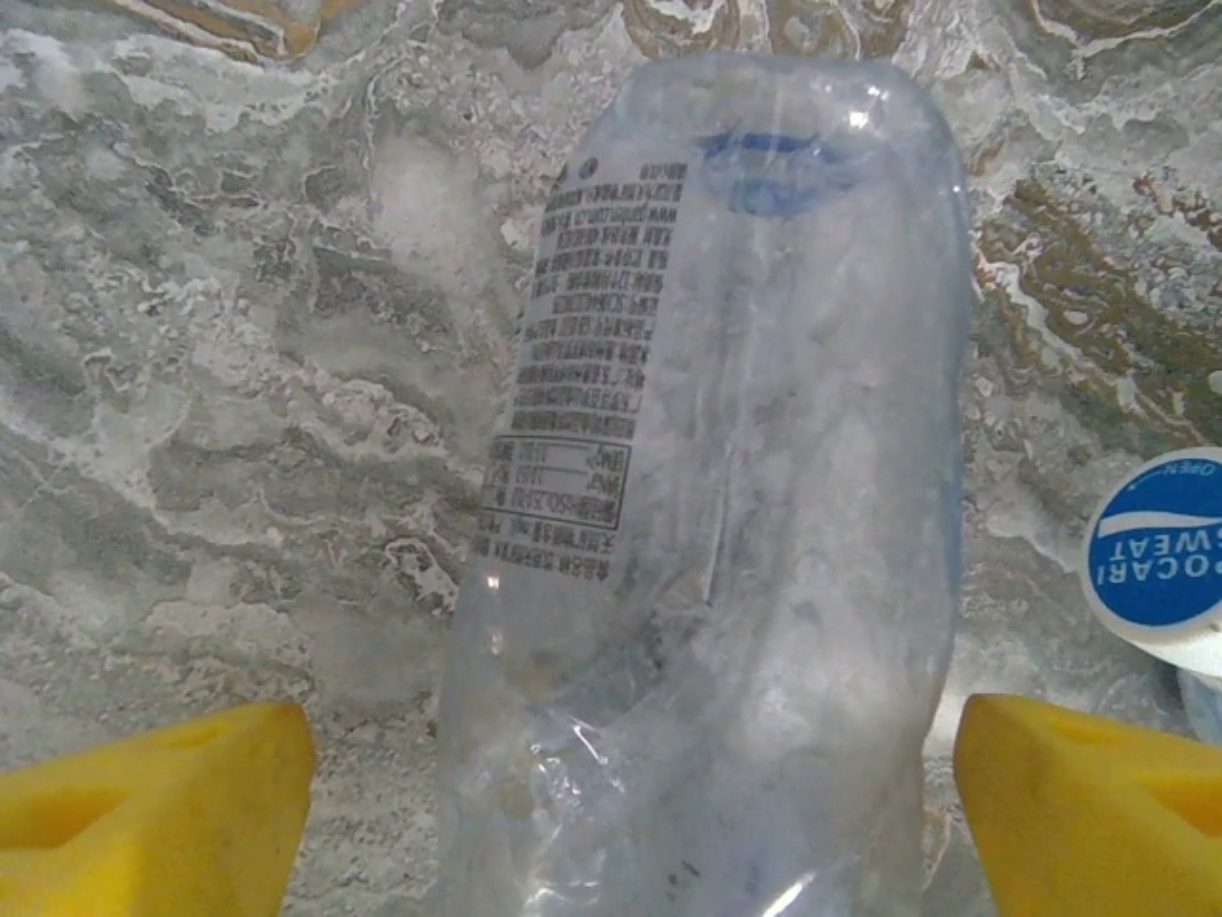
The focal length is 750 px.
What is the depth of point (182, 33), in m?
0.106
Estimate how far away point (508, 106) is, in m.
0.116
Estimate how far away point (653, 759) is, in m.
0.069
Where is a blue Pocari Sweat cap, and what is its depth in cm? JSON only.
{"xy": [1156, 545], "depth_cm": 10.4}
